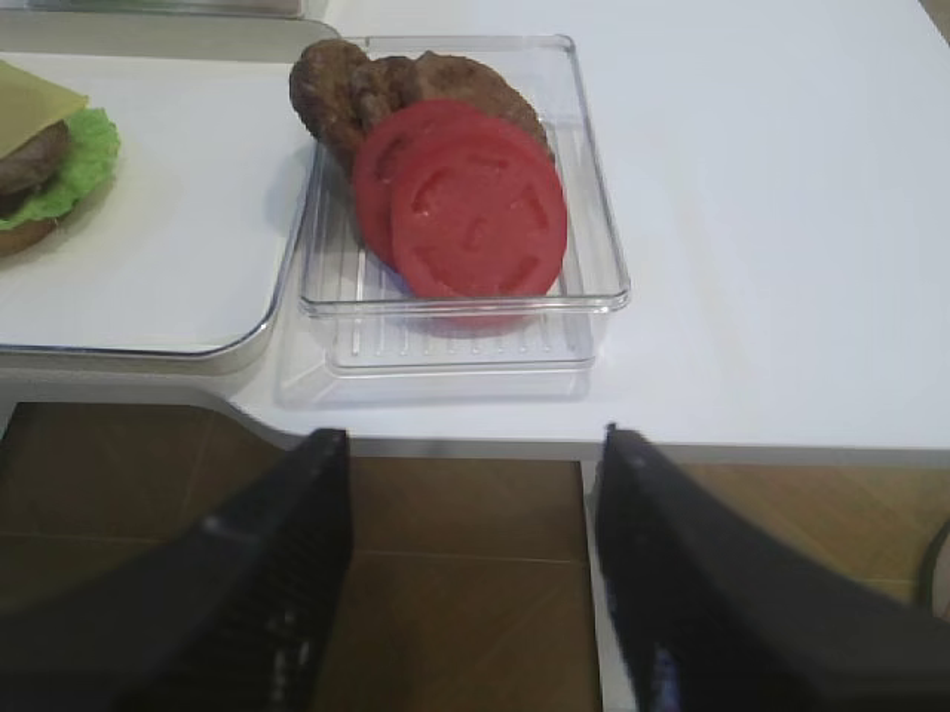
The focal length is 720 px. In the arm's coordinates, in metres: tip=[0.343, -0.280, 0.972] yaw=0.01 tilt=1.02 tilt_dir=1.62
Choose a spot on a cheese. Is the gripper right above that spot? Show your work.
Cheese: at (34, 103)
Where the gripper would land: (499, 675)
Gap right in the image ≈ -0.219 m
Gap up in the image ≈ 0.245 m
Image right, in the arm's axes = (cos(yaw), sin(yaw)) = (cos(0.01), sin(0.01)) = (1.000, 0.010)
Image up, in the arm's axes = (-sin(yaw), cos(yaw)) = (-0.010, 1.000)
Move = gap right × image right + gap up × image up = -0.219 × (1.000, 0.010) + 0.245 × (-0.010, 1.000) = (-0.221, 0.243) m
Target = tip + move = (0.343, -0.280) + (-0.221, 0.243) = (0.122, -0.037) m
Distance to move = √((-0.221)² + 0.243²) = 0.328 m
Lined up (within 0.02 m)? 0.328 ≥ 0.02, so no
